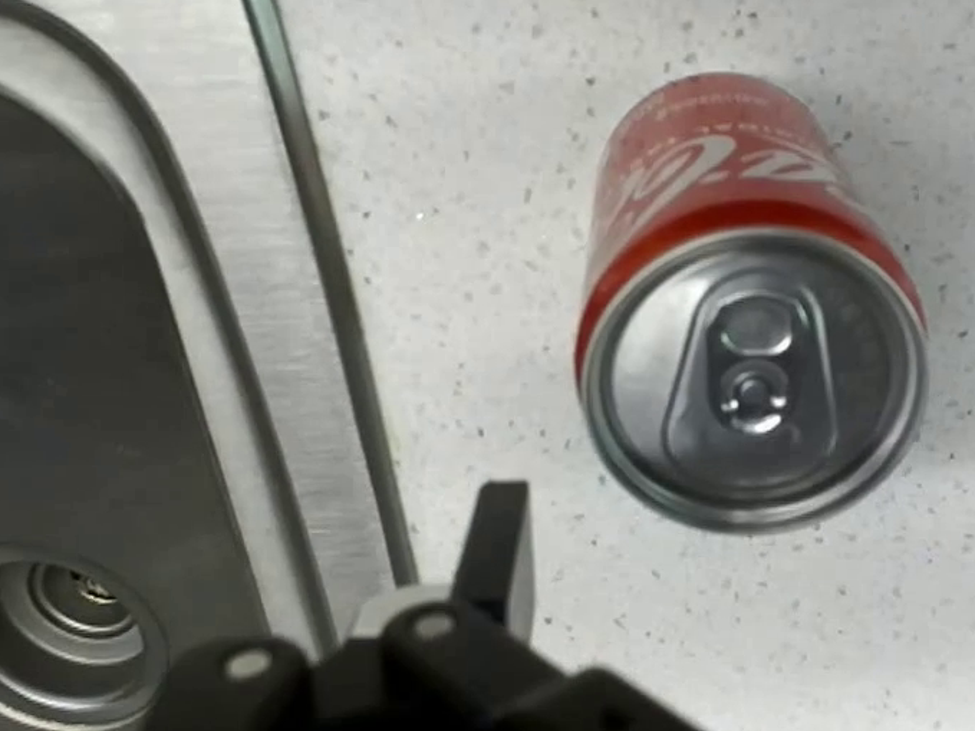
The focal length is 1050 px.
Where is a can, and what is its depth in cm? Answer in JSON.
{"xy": [750, 341], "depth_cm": 16.1}
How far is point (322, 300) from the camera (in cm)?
27.6
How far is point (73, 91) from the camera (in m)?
0.252
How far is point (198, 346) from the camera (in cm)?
28.4
